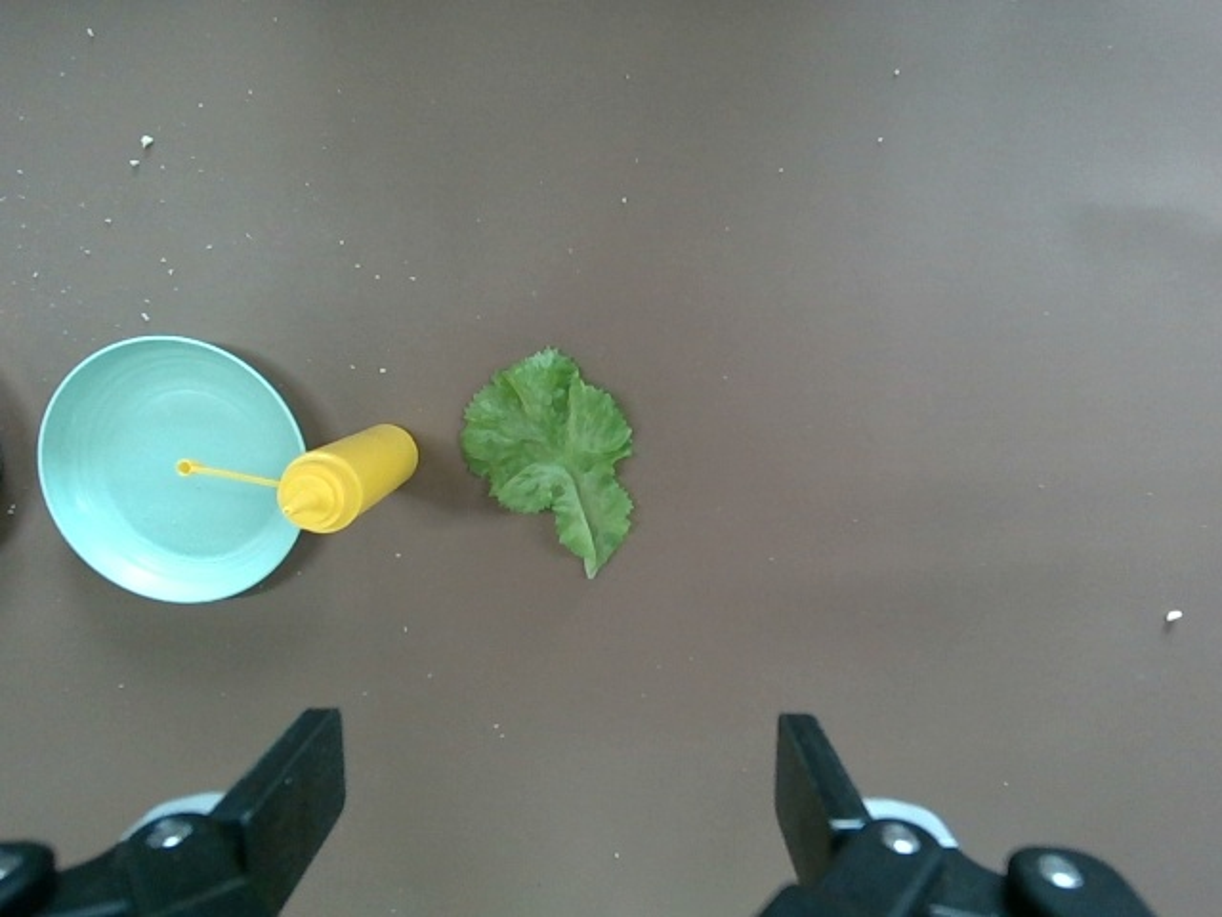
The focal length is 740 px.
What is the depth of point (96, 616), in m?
0.581
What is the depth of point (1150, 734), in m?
0.597
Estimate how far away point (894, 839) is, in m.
0.103
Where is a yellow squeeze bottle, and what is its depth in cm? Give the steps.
Location: (333, 482)
Edge pixels: (325, 446), (370, 505)
Span in pixels = √((370 − 325)² + (505 − 446)²) = 74 px
True span ≈ 4.3 cm
Distance = focal length × true span / span in pixels = 740 × 4.3 / 74 = 43.0 cm
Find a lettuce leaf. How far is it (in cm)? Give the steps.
Location: (545, 434)
Edge pixels: (487, 385), (628, 519)
Span in pixels = √((628 − 487)² + (519 − 385)²) = 195 px
True span ≈ 14.6 cm
Distance = focal length × true span / span in pixels = 740 × 14.6 / 195 = 55.4 cm
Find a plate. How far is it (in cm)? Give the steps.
Location: (149, 402)
Edge pixels: (161, 599), (179, 340)
Span in pixels = √((179 − 161)² + (599 − 340)²) = 260 px
True span ≈ 19.6 cm
Distance = focal length × true span / span in pixels = 740 × 19.6 / 260 = 55.8 cm
